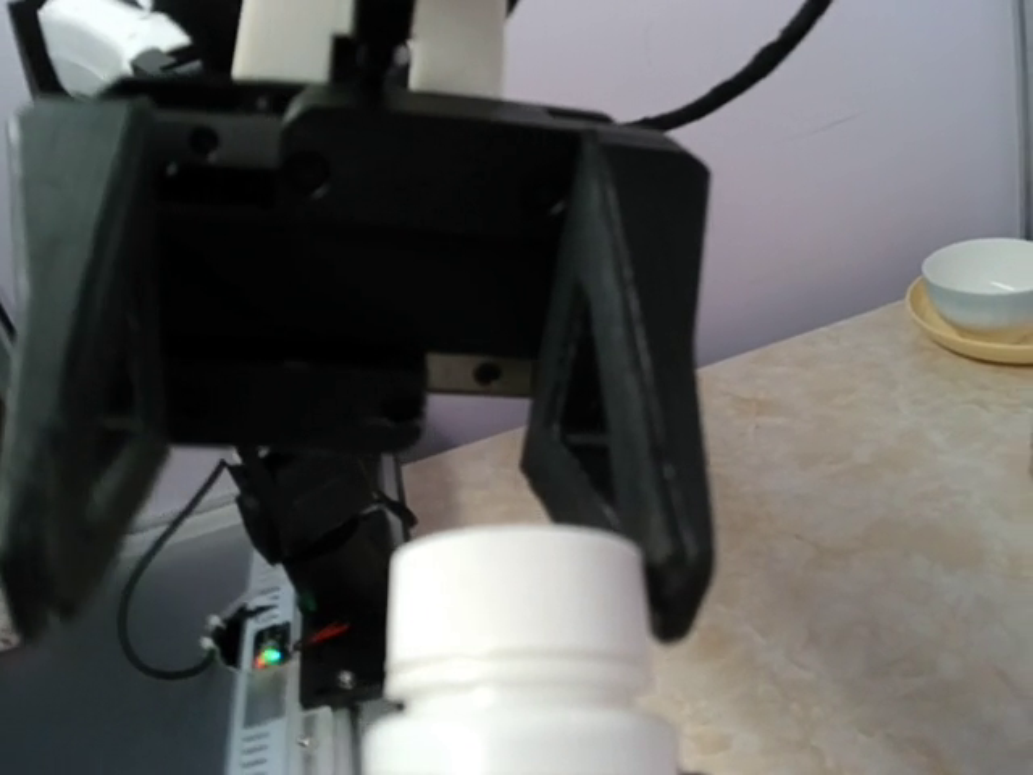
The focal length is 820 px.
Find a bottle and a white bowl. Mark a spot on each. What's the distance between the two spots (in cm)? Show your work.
Bottle: pixel (522, 666), depth: about 7.2 cm
White bowl: pixel (980, 278), depth: about 67.0 cm
Gap in the image plane: about 43.7 cm
Depth gap = 67.0 - 7.2 = 59.8 cm
Straight-line distance = sqrt(gap in the image plane^2 + depth gap^2) = sqrt(43.7^2 + 59.8^2) = 74.1 cm
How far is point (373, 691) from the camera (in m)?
0.49
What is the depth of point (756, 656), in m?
0.45
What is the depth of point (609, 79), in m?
0.68
